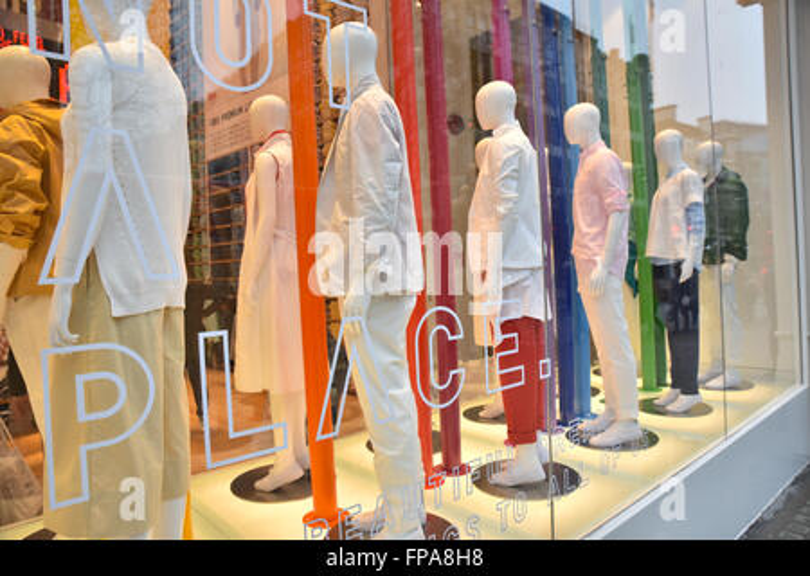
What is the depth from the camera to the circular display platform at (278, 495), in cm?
158.4
